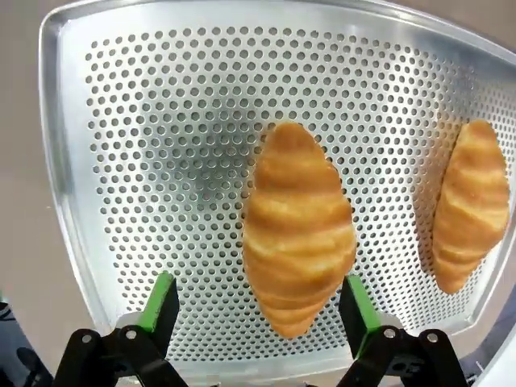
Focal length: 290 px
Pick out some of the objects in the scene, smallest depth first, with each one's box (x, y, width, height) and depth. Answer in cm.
- golden brown bread roll: [243, 123, 113, 215]; 14.6 cm
- perforated metal tray: [40, 0, 476, 384]; 15.7 cm
- golden brown bread roll: [432, 120, 77, 174]; 16.2 cm

